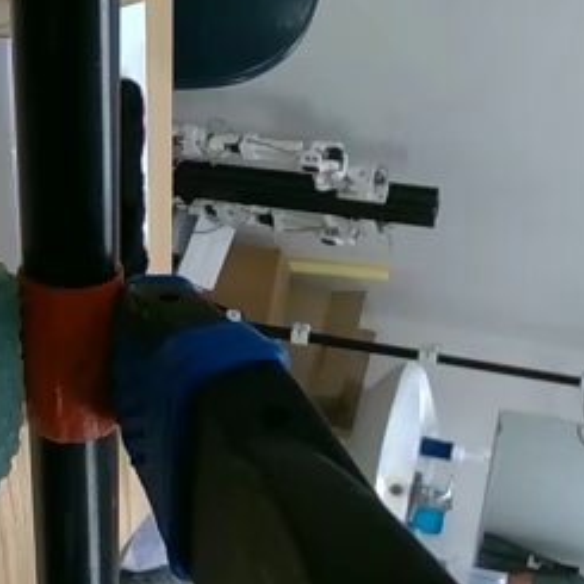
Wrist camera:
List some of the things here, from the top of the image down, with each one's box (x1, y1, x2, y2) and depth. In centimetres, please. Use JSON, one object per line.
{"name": "cardboard box", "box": [210, 241, 291, 324], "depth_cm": 216.6}
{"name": "white plastic part", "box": [350, 362, 439, 520], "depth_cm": 204.9}

